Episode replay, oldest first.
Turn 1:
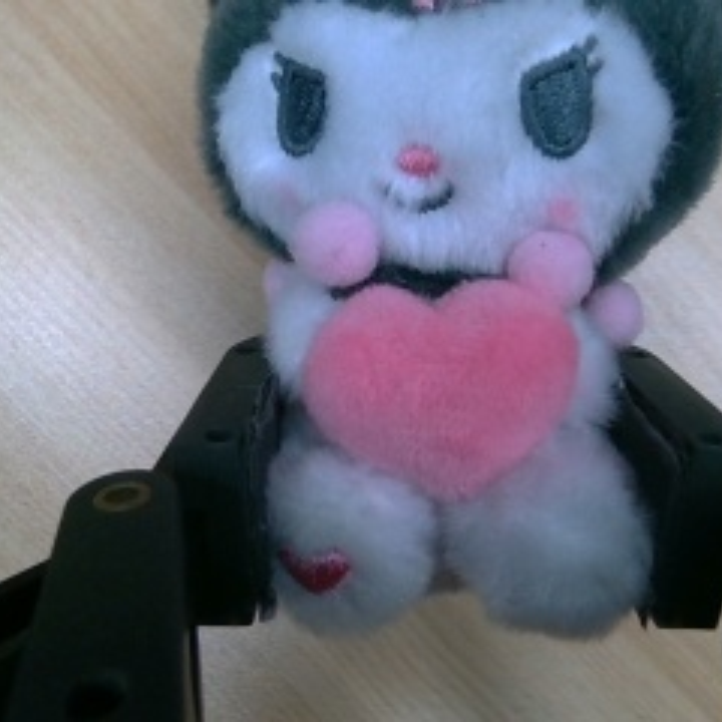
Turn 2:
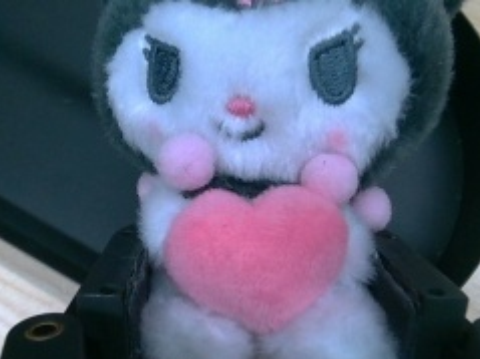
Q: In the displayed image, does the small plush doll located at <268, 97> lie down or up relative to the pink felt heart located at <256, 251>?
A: up
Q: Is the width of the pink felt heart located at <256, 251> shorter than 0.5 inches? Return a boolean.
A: false
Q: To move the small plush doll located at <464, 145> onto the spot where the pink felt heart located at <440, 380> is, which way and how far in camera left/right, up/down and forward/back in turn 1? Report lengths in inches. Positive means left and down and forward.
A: [0.1, 1.0, -0.2]
